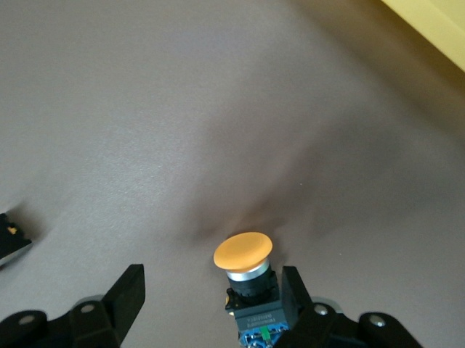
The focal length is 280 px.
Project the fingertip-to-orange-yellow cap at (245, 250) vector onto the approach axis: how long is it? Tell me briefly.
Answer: Estimated 13 millimeters.
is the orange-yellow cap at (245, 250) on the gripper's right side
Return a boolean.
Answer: true
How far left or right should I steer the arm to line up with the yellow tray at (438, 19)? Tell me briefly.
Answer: About 119 millimeters right, I think.
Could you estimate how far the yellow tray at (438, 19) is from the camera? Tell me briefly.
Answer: Depth: 148 millimeters.
